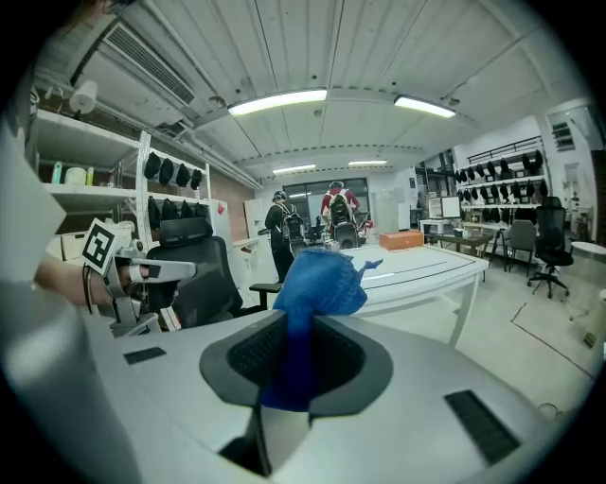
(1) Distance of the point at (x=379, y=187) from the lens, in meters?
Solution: 4.753
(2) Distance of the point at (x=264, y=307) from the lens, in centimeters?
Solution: 92.7
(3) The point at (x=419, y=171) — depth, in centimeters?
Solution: 449.6
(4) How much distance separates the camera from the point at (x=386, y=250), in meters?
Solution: 0.754
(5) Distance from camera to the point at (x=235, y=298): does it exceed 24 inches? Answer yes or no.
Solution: Yes.
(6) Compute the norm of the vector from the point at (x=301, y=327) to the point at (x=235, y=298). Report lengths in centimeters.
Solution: 102.4
